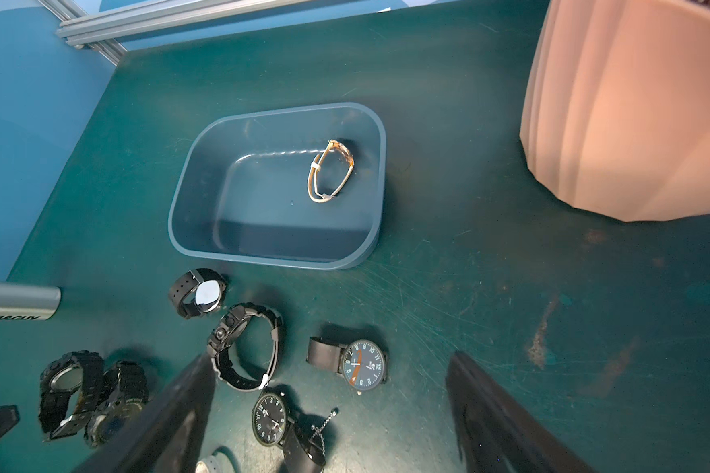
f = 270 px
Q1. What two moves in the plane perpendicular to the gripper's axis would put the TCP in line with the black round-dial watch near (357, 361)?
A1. Right by 3.0 centimeters, down by 12.9 centimeters

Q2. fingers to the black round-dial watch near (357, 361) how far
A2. Roughly 17.0 centimeters

